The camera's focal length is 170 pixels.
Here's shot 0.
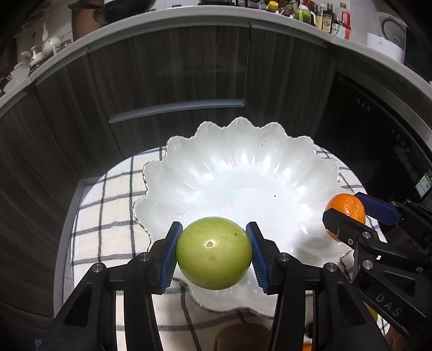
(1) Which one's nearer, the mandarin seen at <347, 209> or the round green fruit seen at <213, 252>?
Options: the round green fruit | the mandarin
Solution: the round green fruit
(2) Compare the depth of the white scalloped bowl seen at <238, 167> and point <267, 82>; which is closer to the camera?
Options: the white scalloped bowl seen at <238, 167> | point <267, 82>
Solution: the white scalloped bowl seen at <238, 167>
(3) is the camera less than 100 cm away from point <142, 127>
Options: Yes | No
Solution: Yes
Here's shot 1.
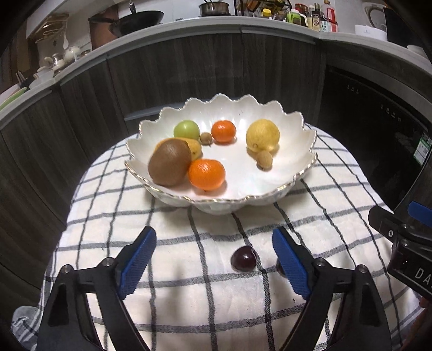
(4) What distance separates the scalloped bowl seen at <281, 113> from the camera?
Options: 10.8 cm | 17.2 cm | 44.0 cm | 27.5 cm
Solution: 27.5 cm
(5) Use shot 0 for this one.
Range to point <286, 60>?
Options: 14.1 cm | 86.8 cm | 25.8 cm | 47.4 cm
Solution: 47.4 cm
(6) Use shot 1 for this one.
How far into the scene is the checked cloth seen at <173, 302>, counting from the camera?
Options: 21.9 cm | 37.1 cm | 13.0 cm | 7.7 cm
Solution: 13.0 cm
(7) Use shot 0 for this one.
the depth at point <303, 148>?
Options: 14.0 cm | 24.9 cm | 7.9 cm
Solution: 24.9 cm
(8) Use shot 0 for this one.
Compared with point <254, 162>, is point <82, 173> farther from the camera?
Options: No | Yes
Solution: Yes
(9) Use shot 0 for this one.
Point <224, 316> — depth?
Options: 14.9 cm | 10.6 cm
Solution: 14.9 cm
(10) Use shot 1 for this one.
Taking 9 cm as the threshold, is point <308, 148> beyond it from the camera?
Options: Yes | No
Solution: Yes
